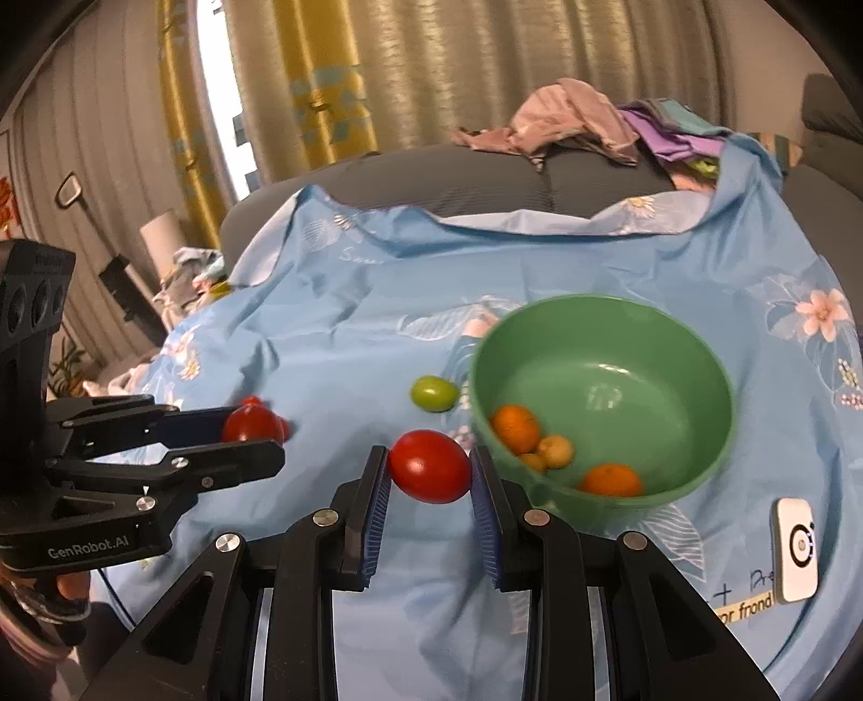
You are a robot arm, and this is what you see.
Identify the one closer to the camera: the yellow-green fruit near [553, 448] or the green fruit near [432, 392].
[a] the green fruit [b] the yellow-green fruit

b

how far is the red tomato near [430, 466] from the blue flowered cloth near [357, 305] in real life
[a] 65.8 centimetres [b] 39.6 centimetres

b

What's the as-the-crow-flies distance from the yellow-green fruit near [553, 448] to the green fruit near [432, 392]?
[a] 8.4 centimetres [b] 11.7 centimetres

b

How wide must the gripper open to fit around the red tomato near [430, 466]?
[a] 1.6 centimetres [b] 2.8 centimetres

b

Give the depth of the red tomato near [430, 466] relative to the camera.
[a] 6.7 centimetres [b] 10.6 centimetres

b

